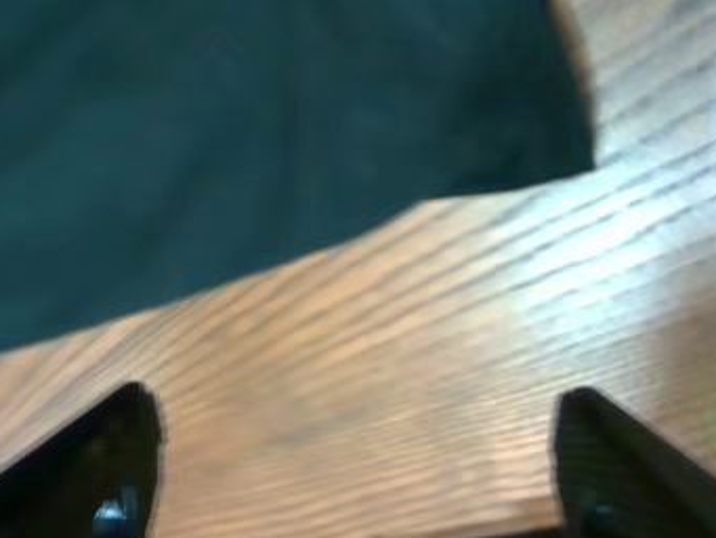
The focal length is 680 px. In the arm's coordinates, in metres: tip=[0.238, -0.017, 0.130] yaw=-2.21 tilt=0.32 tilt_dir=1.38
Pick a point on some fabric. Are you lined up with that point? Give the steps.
Fabric: pixel (116, 36)
Spot straight below the gripper: (490, 49)
Offset right in the image ≈ -0.135 m
Offset up in the image ≈ -0.012 m
Image right, in the arm's axes = (cos(yaw), sin(yaw)) = (cos(-2.21), sin(-2.21)) = (-0.597, -0.803)
Image up, in the arm's axes = (-sin(yaw), cos(yaw)) = (0.803, -0.597)
Move = offset right * image right + offset up * image up = -0.135 * (-0.597, -0.803) + (-0.012) * (0.803, -0.597) = (0.071, 0.116) m
Goal = tip + move = (0.238, -0.017) + (0.071, 0.116) = (0.309, 0.099) m
Distance to move = sqrt(0.071^2 + 0.116^2) = 0.136 m
Lined up (within 0.02 m)? 0.136 >= 0.02, so no
